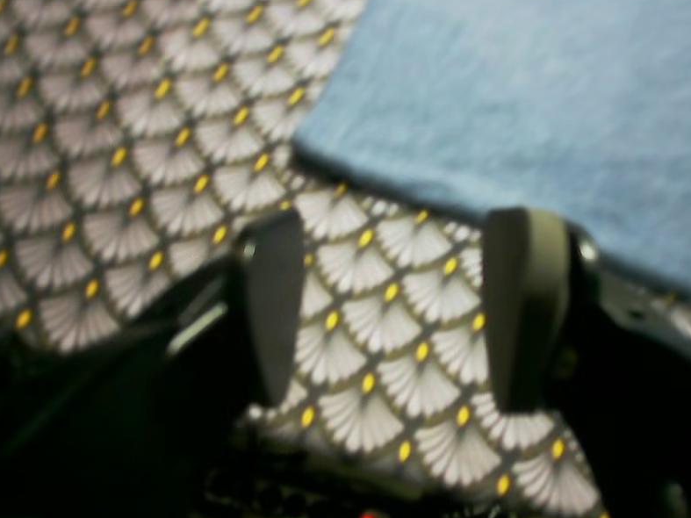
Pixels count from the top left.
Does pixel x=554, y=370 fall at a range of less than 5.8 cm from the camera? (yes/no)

No

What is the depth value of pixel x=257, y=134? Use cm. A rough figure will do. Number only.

23

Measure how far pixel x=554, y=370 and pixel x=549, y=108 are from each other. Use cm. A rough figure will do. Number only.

19

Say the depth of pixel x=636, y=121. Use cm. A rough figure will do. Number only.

23

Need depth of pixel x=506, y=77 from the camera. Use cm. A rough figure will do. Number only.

24

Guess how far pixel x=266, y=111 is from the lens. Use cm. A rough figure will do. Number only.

24

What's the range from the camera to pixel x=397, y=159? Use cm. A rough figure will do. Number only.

22

